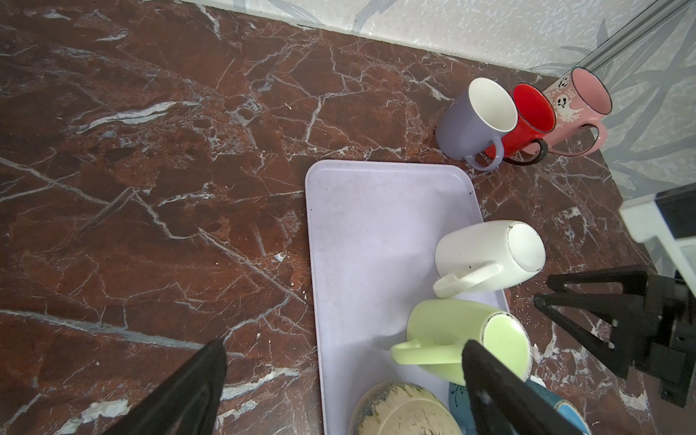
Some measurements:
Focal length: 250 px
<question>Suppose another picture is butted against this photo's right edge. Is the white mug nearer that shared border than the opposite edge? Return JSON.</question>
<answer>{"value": "yes"}</answer>
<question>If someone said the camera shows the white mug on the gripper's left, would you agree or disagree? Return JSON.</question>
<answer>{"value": "disagree"}</answer>
